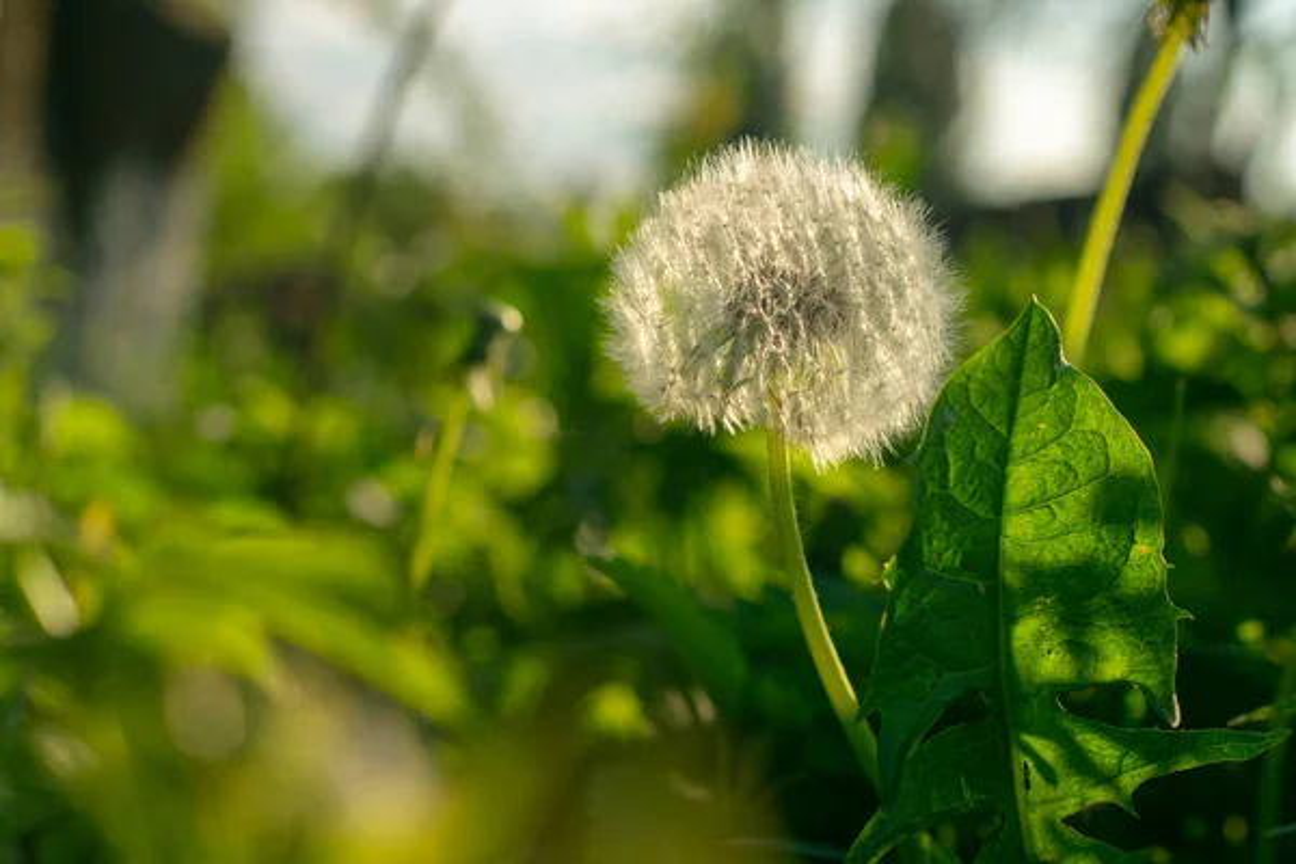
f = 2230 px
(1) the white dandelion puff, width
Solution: 1.8 inches
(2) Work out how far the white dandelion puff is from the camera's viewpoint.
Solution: 11.2 inches
